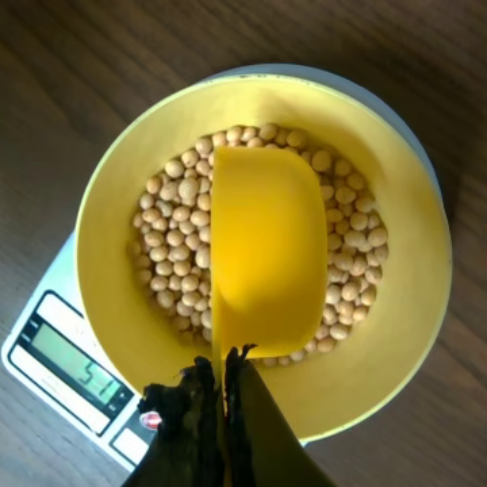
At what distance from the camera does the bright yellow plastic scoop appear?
Seen from the camera, the bright yellow plastic scoop lies at a depth of 11.5cm.
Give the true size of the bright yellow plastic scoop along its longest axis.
The longest side of the bright yellow plastic scoop is approximately 5.8cm.
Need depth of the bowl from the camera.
The image puts the bowl at a depth of 15.6cm.
